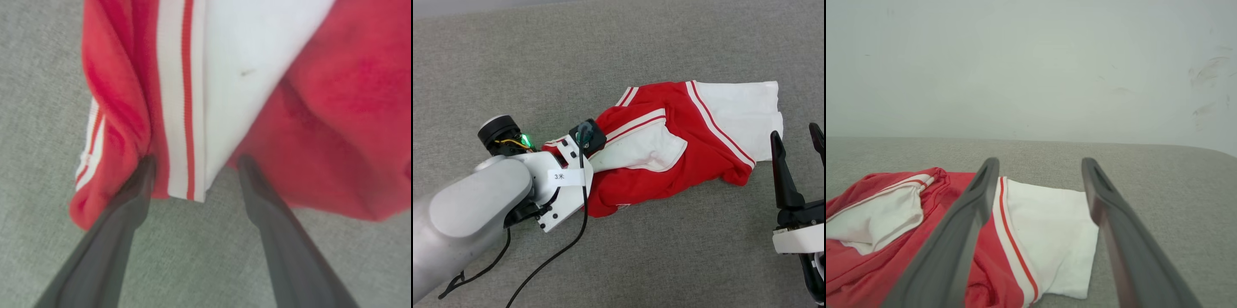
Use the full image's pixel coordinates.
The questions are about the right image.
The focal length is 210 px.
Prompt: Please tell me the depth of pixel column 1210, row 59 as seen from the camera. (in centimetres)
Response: 43.5 centimetres

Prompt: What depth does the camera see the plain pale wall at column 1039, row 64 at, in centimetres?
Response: 49.0 centimetres

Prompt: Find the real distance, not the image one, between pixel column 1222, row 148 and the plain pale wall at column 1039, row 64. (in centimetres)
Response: 52.6 centimetres

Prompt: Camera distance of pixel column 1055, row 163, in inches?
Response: 13.0 inches

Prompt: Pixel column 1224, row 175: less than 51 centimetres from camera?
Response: Yes

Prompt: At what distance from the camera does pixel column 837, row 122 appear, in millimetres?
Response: 648 millimetres

